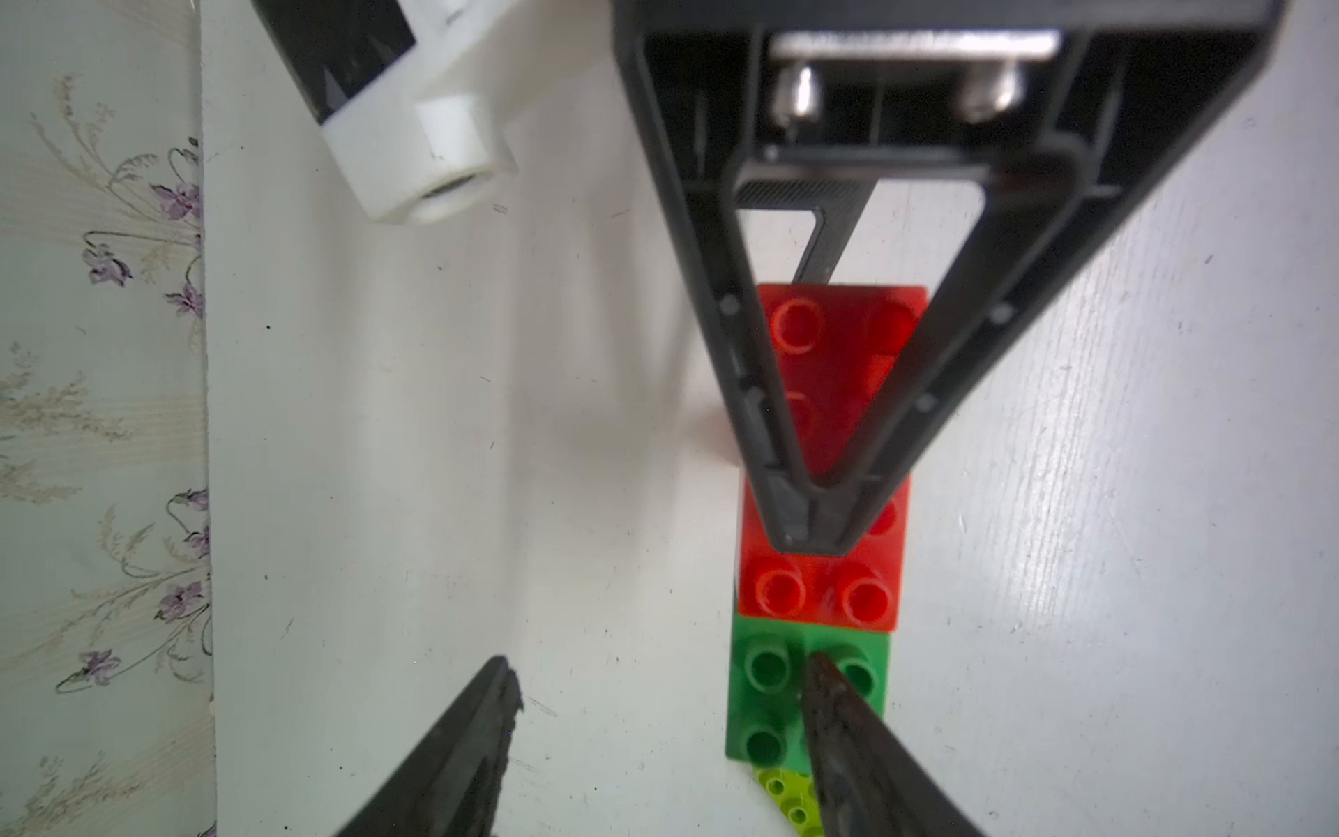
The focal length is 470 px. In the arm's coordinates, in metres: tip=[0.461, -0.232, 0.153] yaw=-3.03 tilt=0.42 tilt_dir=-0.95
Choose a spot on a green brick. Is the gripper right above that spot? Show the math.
Green brick: at (774, 646)
Where the gripper would land: (725, 489)
Error right in the picture ≈ 0.022 m
Error up in the picture ≈ 0.007 m, after correcting for the viewing angle (in raw pixels, the point is below the landing spot)
Picture right, in the arm's axes = (cos(yaw), sin(yaw)) = (cos(-3.03), sin(-3.03)) = (-0.994, -0.111)
Picture up, in the arm's axes = (-sin(yaw), cos(yaw)) = (0.111, -0.994)
Move = error right × picture right + error up × picture up = 0.022 × (-0.994, -0.111) + 0.007 × (0.111, -0.994) = (-0.021, -0.009) m
New position = tip + move = (0.461, -0.232) + (-0.021, -0.009) = (0.440, -0.241) m
Length of the move = √((-0.021)² + (-0.009)²) = 0.023 m
Lined up (within 0.02 m)? 0.023 ≥ 0.02, so no
